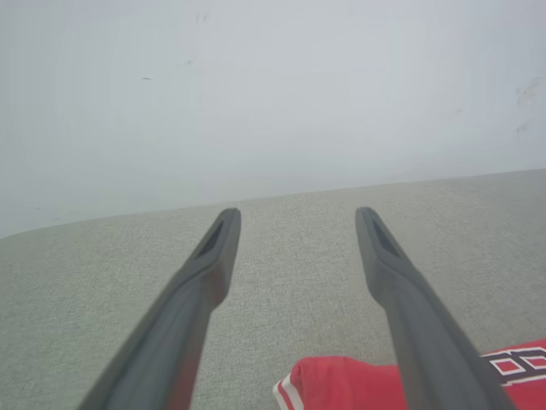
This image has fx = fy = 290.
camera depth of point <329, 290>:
28.2 cm
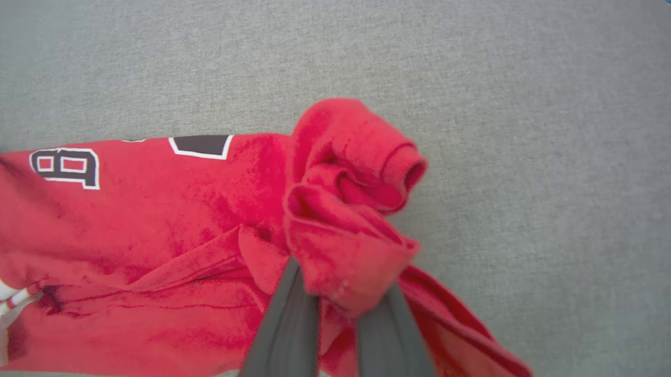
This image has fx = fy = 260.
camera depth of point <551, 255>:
13.3 cm
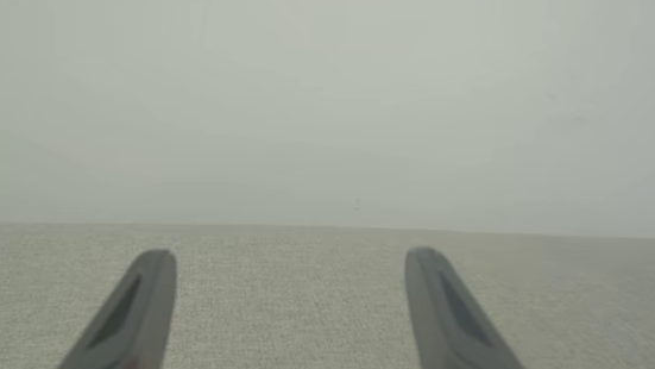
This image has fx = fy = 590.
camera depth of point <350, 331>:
35.3 cm
